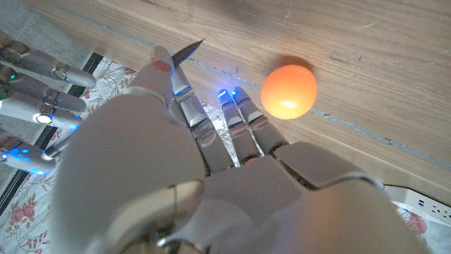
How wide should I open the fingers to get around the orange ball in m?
0.073 meters
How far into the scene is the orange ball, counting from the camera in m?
0.209 meters
